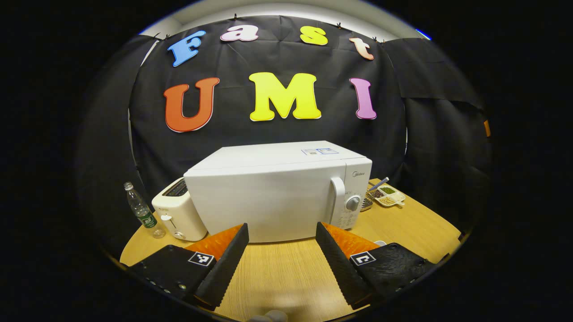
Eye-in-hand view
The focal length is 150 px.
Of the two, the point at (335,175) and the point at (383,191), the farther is the point at (383,191).
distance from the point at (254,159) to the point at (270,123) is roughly 38.1 centimetres
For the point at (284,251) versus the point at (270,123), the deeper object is the point at (270,123).
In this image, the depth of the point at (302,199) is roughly 27.4 centimetres.
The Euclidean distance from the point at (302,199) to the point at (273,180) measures 7.6 centimetres.
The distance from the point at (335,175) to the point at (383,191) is 42.7 centimetres.
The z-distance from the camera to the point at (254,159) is 29.3 centimetres.
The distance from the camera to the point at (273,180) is 25.1 centimetres.
